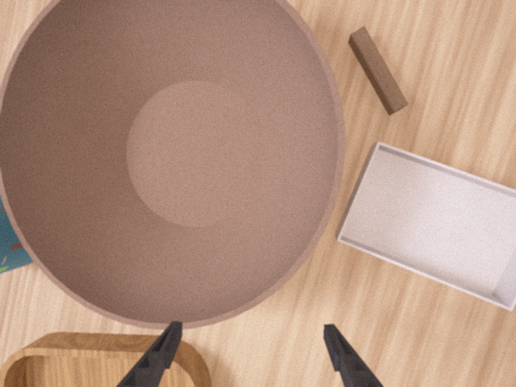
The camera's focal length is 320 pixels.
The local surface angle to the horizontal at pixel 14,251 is 90 deg.
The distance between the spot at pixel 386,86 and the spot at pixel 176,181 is 158 millimetres.
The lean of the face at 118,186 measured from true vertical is 47 deg.
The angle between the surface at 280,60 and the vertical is 37 deg.
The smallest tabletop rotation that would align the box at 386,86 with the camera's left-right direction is 61 deg.
